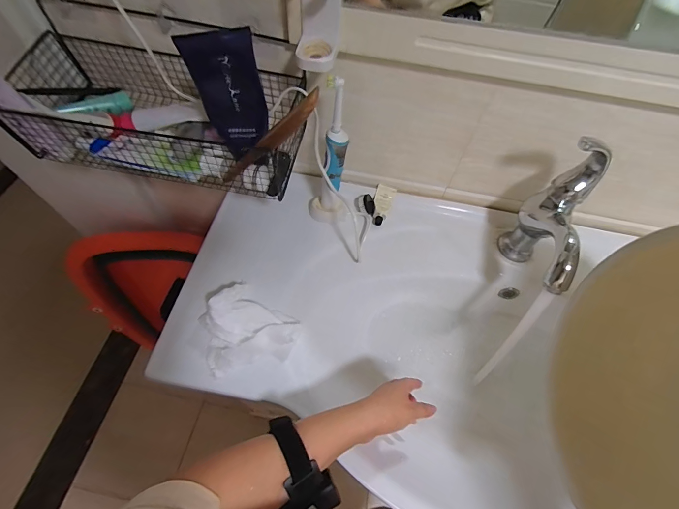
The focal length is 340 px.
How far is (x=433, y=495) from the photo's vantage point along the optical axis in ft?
1.389

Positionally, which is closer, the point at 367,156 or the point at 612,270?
the point at 612,270

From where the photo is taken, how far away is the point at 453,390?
55.9cm

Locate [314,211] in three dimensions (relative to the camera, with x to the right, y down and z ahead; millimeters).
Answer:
(-43, -72, 577)

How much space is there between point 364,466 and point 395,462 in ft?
0.176

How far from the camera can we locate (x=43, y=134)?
0.426 meters

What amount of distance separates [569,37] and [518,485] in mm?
548

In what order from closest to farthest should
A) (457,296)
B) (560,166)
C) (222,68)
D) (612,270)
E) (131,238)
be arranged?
(222,68) < (612,270) < (560,166) < (457,296) < (131,238)

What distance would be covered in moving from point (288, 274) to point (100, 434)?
42.94 inches

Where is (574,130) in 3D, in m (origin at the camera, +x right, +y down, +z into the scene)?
(0.309, -0.163, 0.451)

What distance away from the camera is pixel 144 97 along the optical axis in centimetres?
52.9

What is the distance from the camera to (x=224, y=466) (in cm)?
31.2

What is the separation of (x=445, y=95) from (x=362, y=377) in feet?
1.373

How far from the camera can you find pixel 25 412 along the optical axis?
1.197 meters

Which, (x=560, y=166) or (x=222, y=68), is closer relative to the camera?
(x=222, y=68)

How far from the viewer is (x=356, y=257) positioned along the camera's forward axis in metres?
0.560

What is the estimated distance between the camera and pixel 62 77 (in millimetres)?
490

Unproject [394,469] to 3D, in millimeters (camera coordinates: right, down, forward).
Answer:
(69, 270, 429)

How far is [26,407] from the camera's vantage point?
118.8cm

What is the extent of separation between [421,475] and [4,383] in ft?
4.874

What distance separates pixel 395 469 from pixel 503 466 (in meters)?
0.173

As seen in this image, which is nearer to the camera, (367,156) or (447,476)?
(447,476)

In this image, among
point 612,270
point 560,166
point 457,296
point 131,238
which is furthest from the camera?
point 131,238
